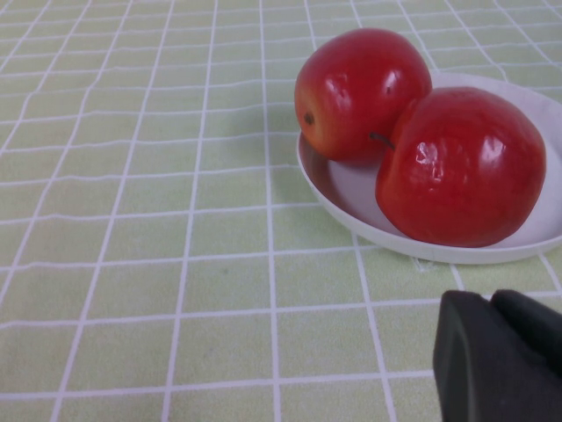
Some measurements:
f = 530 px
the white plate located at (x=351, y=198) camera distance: 32.4 centimetres
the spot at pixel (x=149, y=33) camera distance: 53.1 centimetres
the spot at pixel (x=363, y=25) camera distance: 51.7 centimetres
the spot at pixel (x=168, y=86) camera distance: 44.8 centimetres
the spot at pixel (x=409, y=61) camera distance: 29.3 centimetres
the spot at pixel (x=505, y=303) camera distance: 10.3 centimetres
